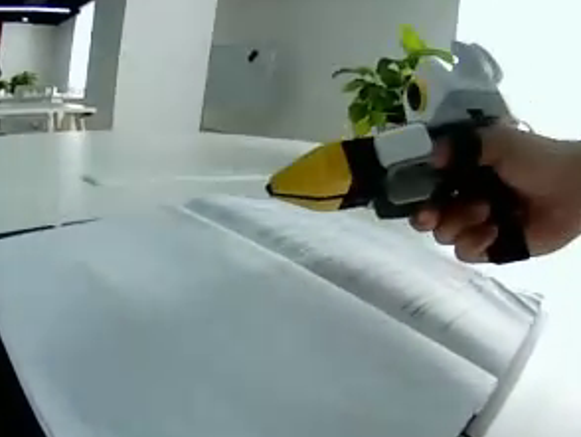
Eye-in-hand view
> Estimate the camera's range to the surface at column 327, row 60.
310.3 cm
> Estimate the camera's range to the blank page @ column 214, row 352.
17.9 cm
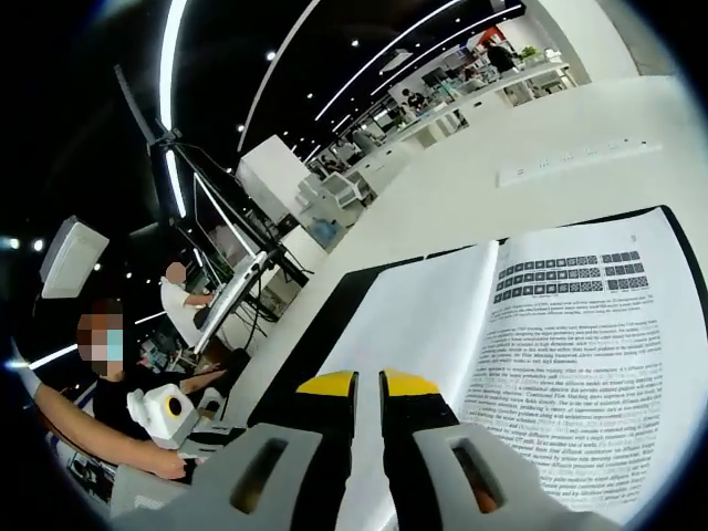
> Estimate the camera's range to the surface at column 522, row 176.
25.9 cm
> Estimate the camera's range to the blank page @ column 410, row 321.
21.6 cm
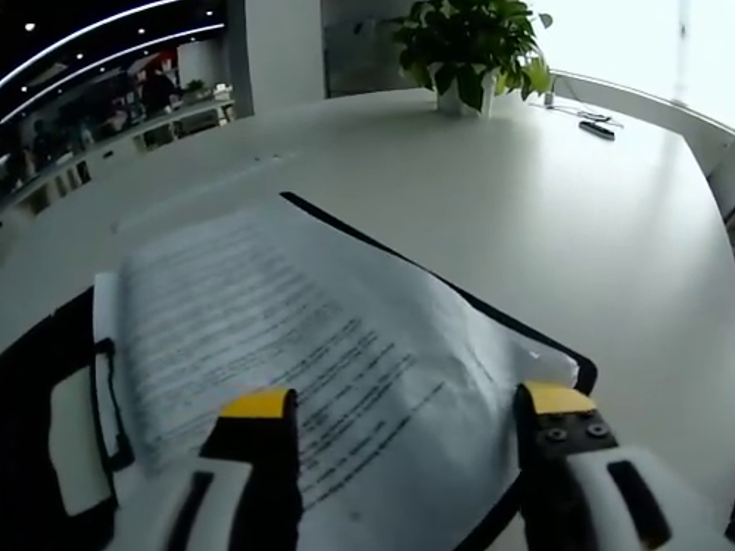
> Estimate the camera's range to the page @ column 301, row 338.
15.1 cm
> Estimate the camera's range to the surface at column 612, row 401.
10.8 cm
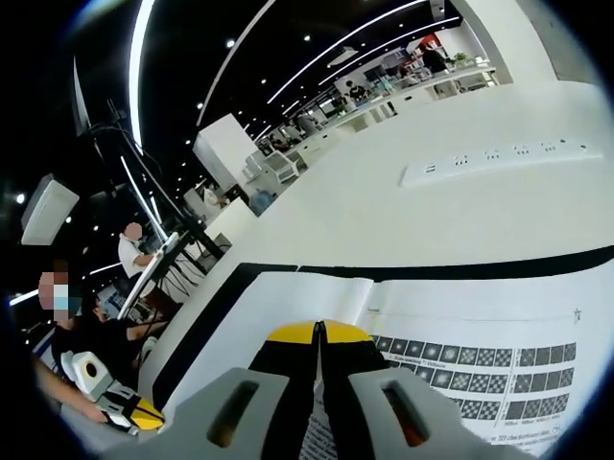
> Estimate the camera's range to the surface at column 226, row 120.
385.4 cm
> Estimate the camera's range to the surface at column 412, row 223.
16.5 cm
